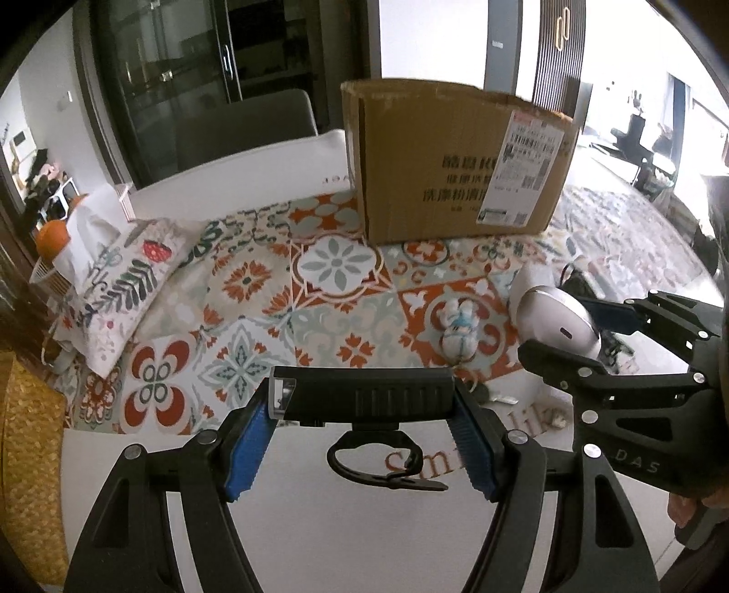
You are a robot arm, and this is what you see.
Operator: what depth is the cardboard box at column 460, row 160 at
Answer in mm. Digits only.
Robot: 209
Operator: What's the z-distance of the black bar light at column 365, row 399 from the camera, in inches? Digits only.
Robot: 4
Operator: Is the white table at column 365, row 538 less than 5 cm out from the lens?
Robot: No
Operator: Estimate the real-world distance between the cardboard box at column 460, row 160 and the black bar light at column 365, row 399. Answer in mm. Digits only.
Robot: 216
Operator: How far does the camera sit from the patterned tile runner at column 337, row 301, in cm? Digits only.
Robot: 24
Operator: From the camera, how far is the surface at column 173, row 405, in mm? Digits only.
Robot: 186
